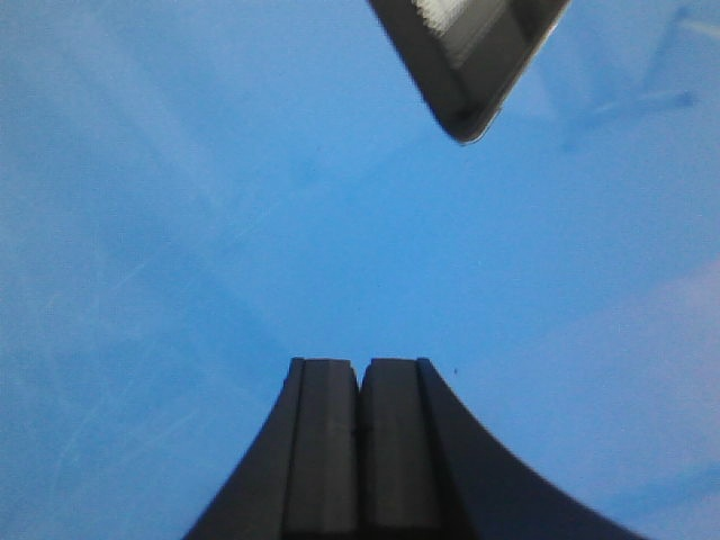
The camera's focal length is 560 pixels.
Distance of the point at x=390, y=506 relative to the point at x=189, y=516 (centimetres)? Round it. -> 17 centimetres
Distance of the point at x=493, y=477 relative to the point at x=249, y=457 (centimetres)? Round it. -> 3 centimetres
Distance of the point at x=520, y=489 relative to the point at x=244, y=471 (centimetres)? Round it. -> 4 centimetres
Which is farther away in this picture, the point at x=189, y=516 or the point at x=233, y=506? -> the point at x=189, y=516
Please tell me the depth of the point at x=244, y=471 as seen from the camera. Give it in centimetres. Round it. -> 8 centimetres
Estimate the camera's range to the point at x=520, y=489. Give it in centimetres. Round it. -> 7 centimetres
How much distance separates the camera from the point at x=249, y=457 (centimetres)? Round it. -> 8 centimetres
